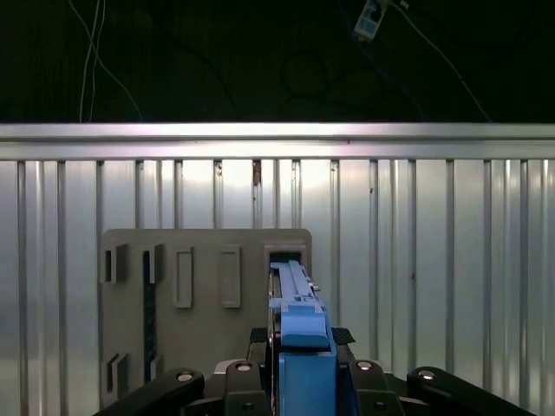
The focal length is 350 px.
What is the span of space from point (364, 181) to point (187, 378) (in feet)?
0.94

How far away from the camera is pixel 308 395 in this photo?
12.0cm

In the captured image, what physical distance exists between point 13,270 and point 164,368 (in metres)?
0.18

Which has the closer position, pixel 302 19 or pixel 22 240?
pixel 22 240

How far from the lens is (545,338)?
0.35 metres

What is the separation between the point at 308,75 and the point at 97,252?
1.00 metres

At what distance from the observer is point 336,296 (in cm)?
35.3

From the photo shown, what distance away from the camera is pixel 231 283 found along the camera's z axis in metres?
0.33

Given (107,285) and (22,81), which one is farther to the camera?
(22,81)

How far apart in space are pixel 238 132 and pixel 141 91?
0.97m

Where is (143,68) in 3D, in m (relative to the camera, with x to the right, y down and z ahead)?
(-0.448, -0.486, 1.162)

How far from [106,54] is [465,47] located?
48.54 inches

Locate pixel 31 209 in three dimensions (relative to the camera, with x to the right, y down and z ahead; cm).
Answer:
(-24.7, -0.3, 34.6)

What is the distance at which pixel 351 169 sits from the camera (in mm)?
353

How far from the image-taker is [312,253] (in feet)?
1.16

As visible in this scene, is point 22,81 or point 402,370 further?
point 22,81

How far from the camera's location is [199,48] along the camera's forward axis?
116.1 centimetres

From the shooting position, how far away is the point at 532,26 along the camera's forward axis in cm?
118.2

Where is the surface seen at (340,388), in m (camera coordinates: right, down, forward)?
(0.023, 0.063, 0.122)

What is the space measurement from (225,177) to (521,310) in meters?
0.34

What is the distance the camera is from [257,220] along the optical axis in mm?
353
